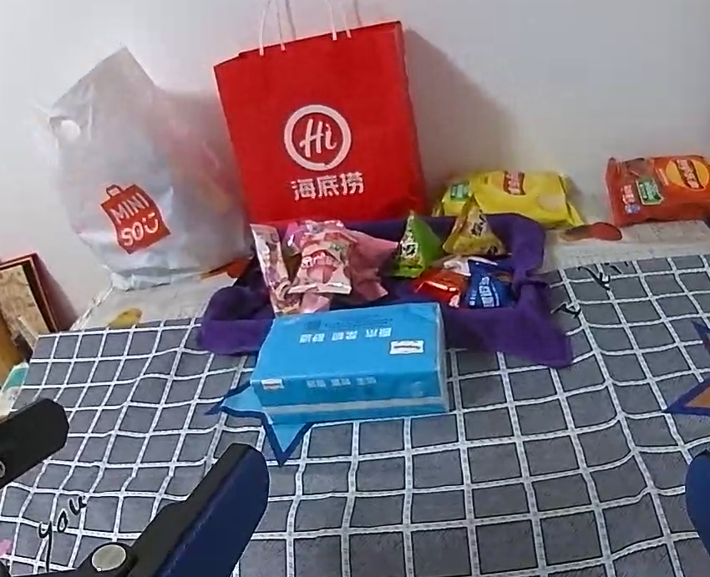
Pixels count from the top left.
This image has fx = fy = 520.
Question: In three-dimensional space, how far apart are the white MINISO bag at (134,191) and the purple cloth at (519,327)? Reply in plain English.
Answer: 507 mm or so.

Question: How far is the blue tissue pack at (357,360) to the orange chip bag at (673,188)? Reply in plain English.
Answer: Close to 493 mm.

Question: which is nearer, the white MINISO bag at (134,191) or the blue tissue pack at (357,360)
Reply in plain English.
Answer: It's the blue tissue pack.

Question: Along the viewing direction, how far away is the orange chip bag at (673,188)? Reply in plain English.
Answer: The orange chip bag at (673,188) sits about 581 mm away.

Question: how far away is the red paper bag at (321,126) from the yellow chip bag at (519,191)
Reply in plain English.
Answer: I get 266 mm.

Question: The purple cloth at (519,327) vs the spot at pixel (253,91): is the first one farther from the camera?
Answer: nope

